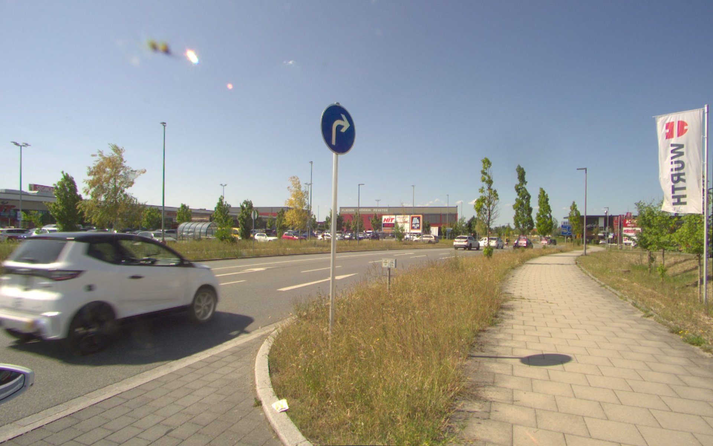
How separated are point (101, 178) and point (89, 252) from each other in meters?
19.5

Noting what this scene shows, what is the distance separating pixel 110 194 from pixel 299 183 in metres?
18.7

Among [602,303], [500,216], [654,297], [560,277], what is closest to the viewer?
[602,303]

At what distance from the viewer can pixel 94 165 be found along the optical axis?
21183 millimetres

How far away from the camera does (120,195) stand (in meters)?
22.0

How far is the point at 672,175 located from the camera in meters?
14.9

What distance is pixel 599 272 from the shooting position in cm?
1490

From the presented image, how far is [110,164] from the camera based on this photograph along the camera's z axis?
70.8ft

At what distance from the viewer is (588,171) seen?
3071 centimetres

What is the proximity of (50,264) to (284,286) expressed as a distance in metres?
6.32

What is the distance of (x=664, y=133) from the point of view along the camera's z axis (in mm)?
15003

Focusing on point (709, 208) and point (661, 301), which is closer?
point (661, 301)

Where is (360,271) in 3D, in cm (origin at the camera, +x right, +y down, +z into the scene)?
(14, 161, 1480)

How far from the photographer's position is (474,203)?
2037 centimetres

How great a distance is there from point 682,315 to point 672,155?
1183 cm

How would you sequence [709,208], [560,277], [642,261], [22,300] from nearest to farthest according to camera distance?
[22,300] < [560,277] < [709,208] < [642,261]

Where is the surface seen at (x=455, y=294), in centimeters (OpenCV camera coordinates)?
(211, 133, 785)

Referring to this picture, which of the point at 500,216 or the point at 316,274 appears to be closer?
the point at 316,274

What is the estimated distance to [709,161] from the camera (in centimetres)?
1403

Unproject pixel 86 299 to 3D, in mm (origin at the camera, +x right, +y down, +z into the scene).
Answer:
(-3316, 815, 4470)

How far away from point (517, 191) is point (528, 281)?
2113cm

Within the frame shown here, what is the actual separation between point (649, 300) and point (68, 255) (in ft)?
35.2

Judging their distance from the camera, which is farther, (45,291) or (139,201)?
(139,201)
